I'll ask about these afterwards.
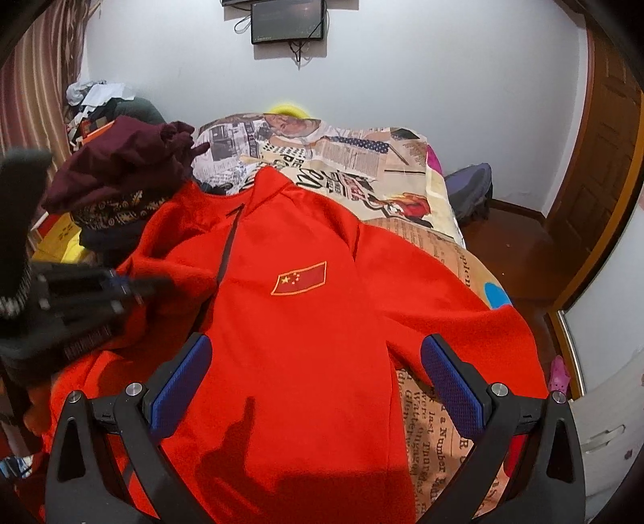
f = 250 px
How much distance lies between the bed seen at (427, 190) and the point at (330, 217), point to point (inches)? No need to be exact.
Around 17 inches.
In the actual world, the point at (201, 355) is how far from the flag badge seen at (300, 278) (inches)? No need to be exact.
Around 6 inches.
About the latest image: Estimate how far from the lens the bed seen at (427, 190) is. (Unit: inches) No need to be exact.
Around 23 inches.
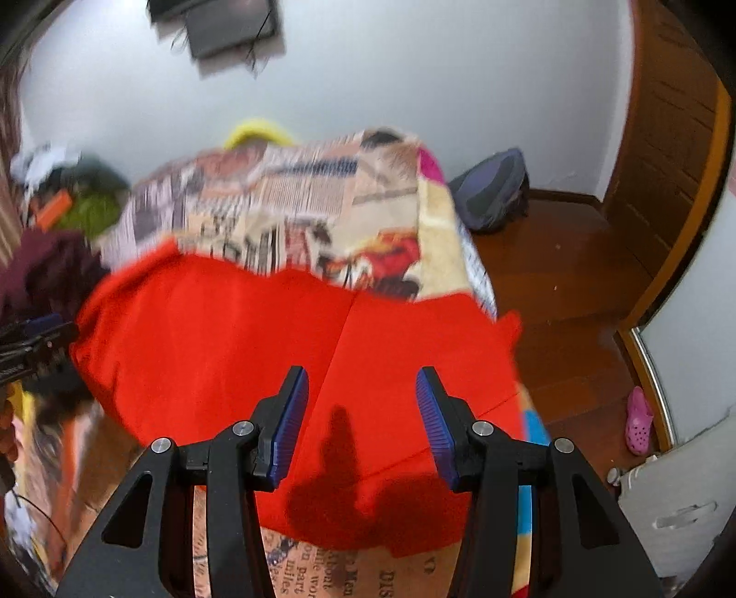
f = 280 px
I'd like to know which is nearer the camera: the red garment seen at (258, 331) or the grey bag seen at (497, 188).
The red garment.
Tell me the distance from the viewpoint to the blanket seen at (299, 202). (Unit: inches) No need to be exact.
Around 20 inches.
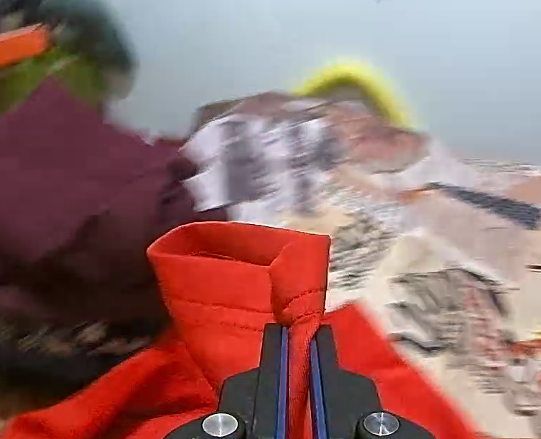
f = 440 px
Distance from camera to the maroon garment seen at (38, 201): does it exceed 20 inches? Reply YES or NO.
NO.
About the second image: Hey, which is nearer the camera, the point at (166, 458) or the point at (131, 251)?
The point at (166, 458).
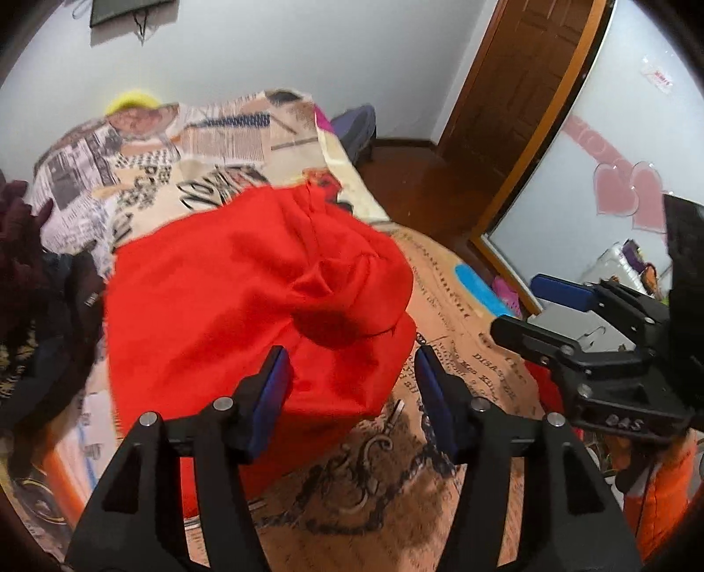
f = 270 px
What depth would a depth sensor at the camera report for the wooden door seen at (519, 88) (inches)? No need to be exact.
Around 43 inches.
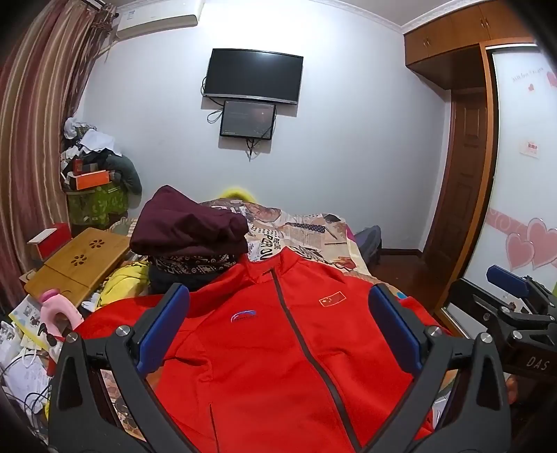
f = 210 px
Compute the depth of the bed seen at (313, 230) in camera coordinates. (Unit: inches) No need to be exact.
Around 38 inches.
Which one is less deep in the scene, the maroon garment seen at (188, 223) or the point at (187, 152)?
The maroon garment seen at (188, 223).
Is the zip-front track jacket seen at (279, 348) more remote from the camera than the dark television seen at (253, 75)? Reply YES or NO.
NO.
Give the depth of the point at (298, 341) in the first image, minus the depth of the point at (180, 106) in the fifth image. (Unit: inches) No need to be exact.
-43 inches.
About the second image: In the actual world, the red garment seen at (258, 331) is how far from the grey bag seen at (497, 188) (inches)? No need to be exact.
Around 46 inches.
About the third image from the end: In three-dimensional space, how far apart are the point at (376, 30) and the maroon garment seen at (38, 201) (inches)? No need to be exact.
Around 47 inches.
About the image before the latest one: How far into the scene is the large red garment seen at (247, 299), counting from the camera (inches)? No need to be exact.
Around 6 inches.
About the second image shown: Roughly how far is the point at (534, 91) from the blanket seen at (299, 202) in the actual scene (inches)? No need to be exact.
Around 52 inches.
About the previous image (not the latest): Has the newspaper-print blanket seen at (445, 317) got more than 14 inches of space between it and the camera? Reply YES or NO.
NO.
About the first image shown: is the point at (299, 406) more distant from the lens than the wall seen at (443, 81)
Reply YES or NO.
NO.
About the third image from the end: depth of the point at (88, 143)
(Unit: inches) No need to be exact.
Around 14 inches.
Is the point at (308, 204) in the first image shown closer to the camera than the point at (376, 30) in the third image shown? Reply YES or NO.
YES.
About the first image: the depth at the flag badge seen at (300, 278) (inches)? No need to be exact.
Around 10 inches.
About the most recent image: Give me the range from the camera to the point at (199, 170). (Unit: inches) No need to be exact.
Around 58 inches.
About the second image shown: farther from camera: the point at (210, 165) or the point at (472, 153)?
The point at (472, 153).
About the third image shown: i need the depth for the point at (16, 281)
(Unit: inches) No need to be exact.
Around 11 inches.
